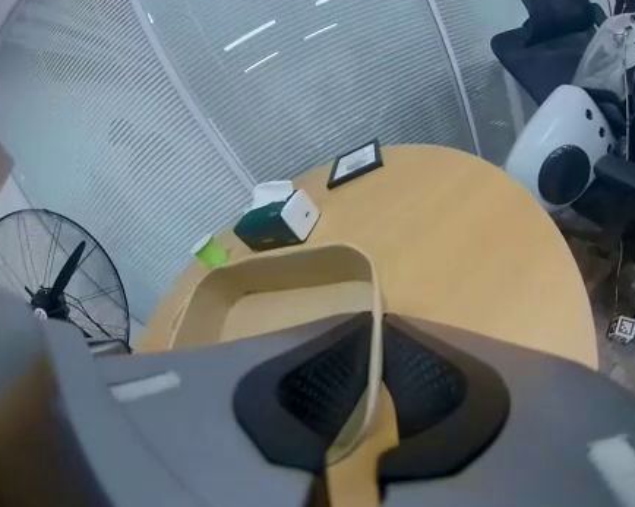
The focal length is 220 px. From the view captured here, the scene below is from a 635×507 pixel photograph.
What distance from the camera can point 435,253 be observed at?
232 mm

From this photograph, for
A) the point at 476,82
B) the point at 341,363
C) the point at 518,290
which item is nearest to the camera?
the point at 341,363

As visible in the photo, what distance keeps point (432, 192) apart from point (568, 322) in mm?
257

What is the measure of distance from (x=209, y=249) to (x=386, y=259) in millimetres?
456

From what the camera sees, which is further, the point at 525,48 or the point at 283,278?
the point at 525,48

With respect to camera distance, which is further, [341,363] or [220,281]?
[220,281]

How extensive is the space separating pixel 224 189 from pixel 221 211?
9.7 cm

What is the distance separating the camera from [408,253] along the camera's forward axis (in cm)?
25.7

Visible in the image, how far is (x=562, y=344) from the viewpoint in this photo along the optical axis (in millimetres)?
99

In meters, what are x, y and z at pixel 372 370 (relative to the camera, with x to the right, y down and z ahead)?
(0.025, 0.061, 0.108)

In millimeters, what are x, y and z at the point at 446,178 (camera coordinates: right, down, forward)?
(207, -117, 300)

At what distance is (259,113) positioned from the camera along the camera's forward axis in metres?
0.756

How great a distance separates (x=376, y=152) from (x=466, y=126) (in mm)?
788

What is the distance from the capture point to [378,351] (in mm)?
109

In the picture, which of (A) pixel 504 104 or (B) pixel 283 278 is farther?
(A) pixel 504 104

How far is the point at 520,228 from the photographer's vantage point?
17.2cm

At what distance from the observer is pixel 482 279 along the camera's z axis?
17.6 cm

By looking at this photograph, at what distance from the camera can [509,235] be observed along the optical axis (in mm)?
177

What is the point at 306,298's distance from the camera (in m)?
0.177

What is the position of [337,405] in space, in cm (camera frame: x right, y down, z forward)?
(0.5, 6.6, 9.0)

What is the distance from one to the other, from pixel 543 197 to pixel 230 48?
1150 millimetres

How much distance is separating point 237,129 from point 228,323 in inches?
32.48

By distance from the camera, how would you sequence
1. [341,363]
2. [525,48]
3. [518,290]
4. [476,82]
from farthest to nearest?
[476,82]
[525,48]
[518,290]
[341,363]
